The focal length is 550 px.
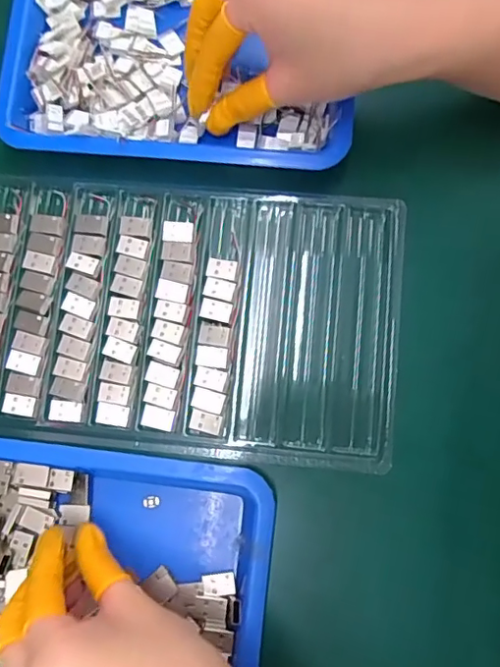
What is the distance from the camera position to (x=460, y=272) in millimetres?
348

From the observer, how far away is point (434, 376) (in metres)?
0.339

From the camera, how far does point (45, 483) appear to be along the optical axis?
0.297m

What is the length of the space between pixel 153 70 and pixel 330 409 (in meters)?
0.240

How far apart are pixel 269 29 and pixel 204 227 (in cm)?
11.0

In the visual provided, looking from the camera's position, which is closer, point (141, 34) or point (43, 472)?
point (43, 472)

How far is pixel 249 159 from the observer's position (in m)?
0.331

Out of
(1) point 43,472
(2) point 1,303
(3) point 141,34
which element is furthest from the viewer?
(3) point 141,34

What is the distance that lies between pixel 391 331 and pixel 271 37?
0.174 m

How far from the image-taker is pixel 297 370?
1.080 feet

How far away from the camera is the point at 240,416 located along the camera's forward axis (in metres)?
0.318

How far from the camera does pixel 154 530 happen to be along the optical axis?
30.8 centimetres

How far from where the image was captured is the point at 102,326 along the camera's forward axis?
1.081 feet

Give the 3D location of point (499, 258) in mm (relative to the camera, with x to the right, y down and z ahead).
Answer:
(152, -45, 346)

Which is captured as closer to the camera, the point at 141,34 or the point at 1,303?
the point at 1,303

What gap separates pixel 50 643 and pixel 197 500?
0.117 metres

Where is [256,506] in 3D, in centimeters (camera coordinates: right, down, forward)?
(0.4, 9.4, 29.1)

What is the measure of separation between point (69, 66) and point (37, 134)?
0.051m

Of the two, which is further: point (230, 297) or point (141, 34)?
point (141, 34)

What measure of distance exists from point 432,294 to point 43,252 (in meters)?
0.243

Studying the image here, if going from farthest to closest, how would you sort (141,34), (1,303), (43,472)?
(141,34) → (1,303) → (43,472)

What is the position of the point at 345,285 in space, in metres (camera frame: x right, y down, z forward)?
(0.058, -0.029, 0.343)

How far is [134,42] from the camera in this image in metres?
0.364
